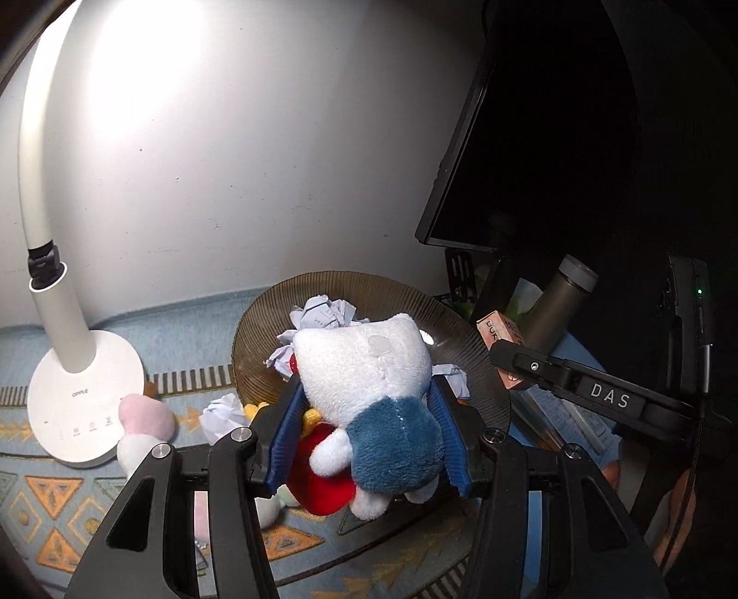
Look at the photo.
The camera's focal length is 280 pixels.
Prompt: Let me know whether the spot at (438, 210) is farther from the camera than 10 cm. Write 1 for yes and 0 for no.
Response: 1

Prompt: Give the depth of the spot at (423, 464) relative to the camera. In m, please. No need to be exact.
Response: Estimated at 0.08 m.

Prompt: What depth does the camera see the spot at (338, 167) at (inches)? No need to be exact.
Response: 11 in or so.

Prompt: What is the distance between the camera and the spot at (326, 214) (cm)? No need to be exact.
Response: Somewhere near 31 cm.

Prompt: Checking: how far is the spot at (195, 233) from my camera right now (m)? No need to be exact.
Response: I'd estimate 0.25 m.

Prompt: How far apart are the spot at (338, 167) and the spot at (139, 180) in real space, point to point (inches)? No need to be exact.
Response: Close to 8 in.

